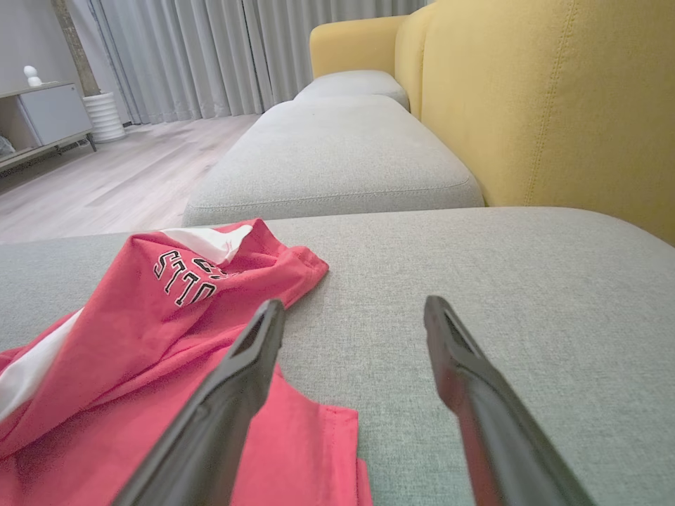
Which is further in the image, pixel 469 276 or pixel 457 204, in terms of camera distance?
pixel 457 204

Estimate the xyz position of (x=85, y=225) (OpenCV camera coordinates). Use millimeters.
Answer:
(-1057, -112, 1479)

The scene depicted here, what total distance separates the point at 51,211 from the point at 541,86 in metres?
2.024

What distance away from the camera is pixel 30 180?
2193mm

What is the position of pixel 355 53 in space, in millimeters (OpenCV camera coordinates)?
(128, -1395, 2525)

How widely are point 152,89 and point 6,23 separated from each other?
1182mm

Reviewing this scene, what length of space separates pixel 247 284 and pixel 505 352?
0.576 feet

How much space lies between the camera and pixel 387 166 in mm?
645

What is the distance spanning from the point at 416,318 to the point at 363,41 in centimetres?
269.2

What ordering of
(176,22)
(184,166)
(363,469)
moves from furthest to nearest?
1. (176,22)
2. (184,166)
3. (363,469)

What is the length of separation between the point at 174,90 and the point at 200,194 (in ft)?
11.312

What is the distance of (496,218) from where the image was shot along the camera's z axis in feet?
1.297

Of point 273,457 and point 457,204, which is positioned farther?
point 457,204

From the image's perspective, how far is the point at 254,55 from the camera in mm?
3311

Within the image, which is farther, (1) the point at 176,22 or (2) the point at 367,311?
(1) the point at 176,22

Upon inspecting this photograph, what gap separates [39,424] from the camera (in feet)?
0.571

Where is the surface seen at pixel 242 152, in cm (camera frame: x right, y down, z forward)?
(-21.1, -22.2, 79.4)

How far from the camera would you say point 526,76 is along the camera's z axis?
0.500 meters

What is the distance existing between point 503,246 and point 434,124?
3.067 feet

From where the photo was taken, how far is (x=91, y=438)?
0.595 ft

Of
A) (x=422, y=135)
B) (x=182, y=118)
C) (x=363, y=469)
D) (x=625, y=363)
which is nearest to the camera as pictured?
(x=363, y=469)

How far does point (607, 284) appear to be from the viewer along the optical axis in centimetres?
26.9

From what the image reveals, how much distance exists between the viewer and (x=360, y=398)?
0.634 feet
